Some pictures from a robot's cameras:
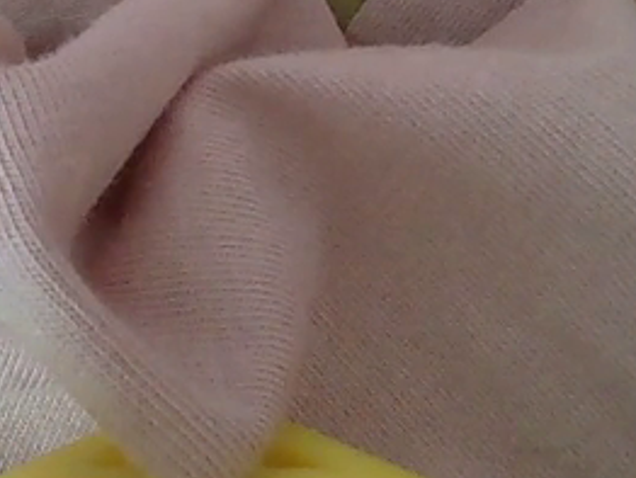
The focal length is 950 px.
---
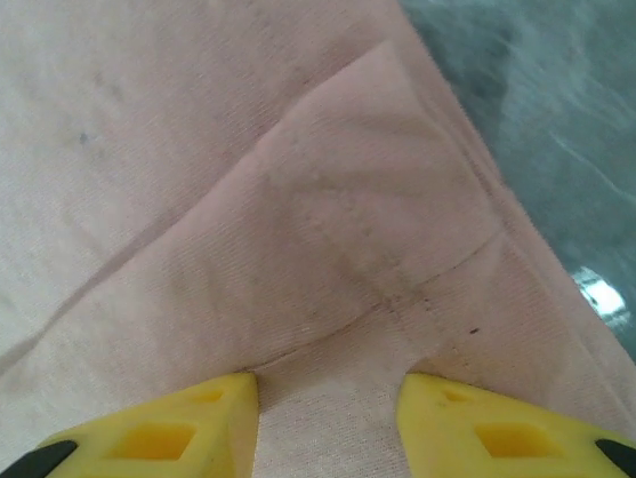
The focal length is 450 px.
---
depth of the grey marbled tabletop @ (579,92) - 6.8 cm.
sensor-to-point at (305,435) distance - 10.0 cm.
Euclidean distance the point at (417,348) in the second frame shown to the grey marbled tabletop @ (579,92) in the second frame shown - 5.3 cm.
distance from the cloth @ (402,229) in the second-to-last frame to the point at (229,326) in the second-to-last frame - 2.1 cm.
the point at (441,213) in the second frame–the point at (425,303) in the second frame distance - 1.7 cm.
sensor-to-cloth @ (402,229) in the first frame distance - 9.2 cm.
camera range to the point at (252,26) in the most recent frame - 7.5 cm.
